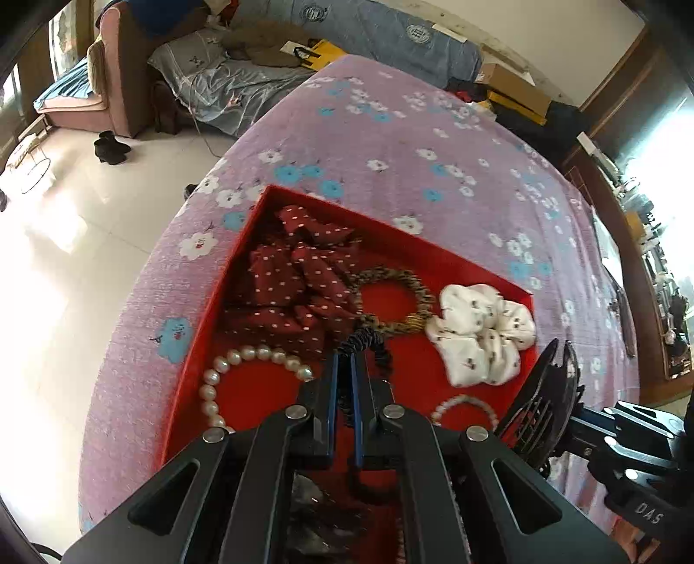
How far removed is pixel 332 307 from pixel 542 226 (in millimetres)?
381

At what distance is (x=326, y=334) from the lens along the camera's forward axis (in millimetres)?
147

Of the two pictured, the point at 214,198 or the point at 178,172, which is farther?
the point at 178,172

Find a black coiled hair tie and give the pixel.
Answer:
(369, 342)

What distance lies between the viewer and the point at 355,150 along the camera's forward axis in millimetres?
250

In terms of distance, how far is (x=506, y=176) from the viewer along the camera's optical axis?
13.76 inches

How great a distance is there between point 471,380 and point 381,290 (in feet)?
0.290

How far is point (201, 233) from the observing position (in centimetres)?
16.3

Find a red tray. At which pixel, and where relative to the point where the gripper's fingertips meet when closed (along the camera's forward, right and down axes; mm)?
(453,260), offset (55, 81, -57)

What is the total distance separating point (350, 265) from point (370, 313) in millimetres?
35

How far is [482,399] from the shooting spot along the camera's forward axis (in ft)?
0.586

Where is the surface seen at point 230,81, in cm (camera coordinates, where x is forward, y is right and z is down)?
(81.6, -50.3, -90.5)

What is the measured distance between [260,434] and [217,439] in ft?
0.045

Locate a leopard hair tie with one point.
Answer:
(403, 299)

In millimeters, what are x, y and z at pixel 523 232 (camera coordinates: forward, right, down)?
(297, 241, -78)

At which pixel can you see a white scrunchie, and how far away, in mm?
[482,334], 172 mm

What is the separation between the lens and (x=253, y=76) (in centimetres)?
84.5

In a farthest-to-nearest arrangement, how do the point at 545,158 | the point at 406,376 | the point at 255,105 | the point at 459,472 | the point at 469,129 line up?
the point at 545,158
the point at 255,105
the point at 469,129
the point at 406,376
the point at 459,472

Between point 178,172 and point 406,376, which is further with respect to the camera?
point 178,172

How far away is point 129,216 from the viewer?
2.910 ft

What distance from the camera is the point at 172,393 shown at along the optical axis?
0.390ft

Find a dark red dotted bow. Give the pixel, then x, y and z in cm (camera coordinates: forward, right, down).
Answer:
(290, 277), at (14.1, -2.9, -0.6)
